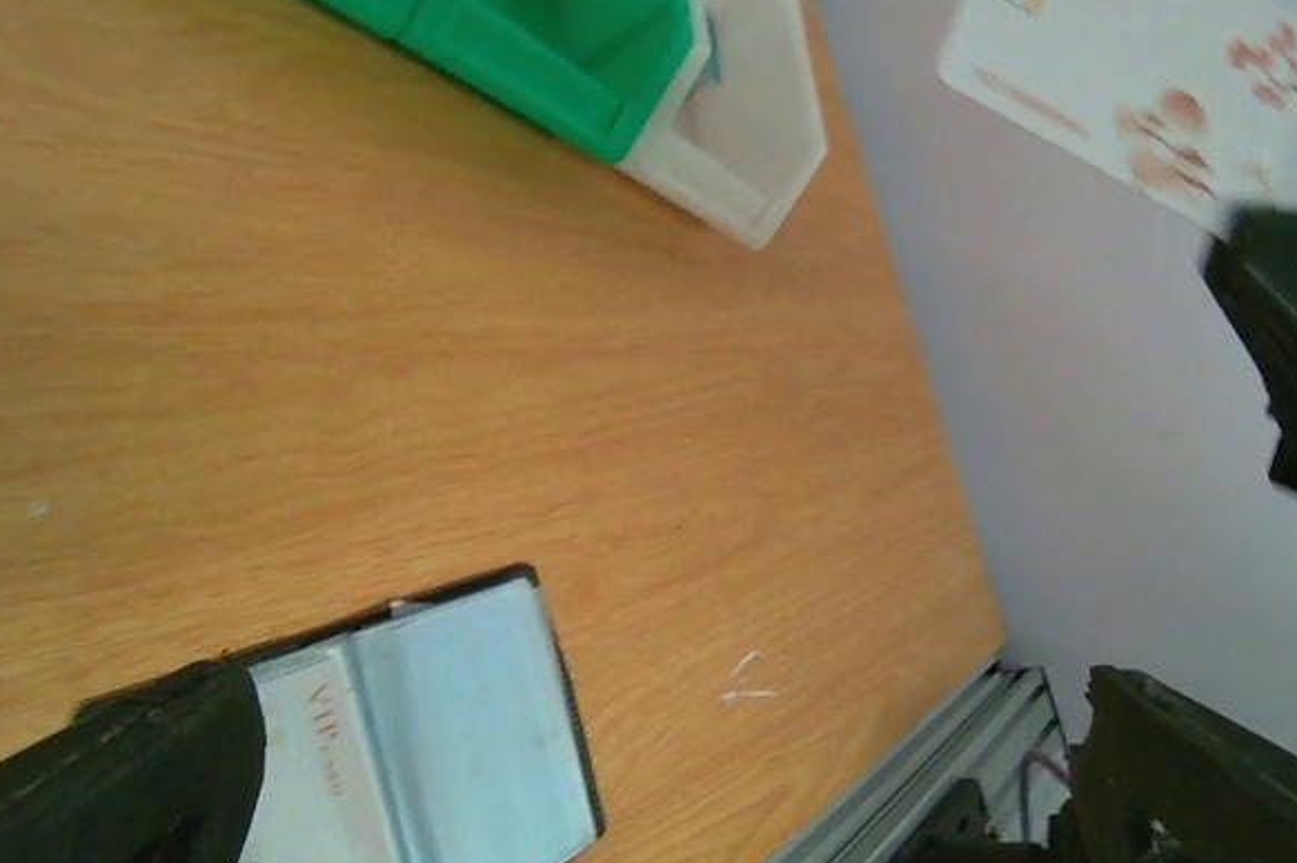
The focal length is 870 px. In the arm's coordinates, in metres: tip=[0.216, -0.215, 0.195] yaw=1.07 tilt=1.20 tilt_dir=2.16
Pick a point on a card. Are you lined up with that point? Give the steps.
Card: at (1100, 34)
Spot straight below the gripper: (42, 798)
Gap right in the image ≈ 0.064 m
Gap up in the image ≈ 0.134 m
Image right, in the arm's axes = (cos(yaw), sin(yaw)) = (cos(1.07), sin(1.07)) = (0.480, 0.877)
Image up, in the arm's axes = (-sin(yaw), cos(yaw)) = (-0.877, 0.480)
Move = gap right × image right + gap up × image up = 0.064 × (0.480, 0.877) + 0.134 × (-0.877, 0.480) = (-0.087, 0.120) m
Goal = tip + move = (0.216, -0.215) + (-0.087, 0.120) = (0.129, -0.095) m
Length of the move = √((-0.087)² + 0.120²) = 0.148 m
Lined up (within 0.02 m)? 0.148 ≥ 0.02, so no
